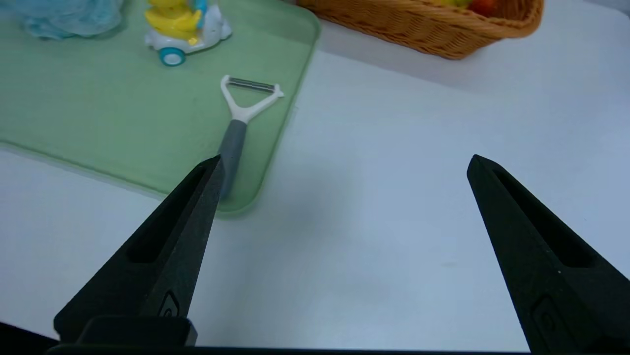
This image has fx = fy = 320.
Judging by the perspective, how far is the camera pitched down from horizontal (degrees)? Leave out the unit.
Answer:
71
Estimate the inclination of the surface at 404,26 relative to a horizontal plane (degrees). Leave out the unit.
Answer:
70
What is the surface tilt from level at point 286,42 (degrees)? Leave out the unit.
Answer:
1
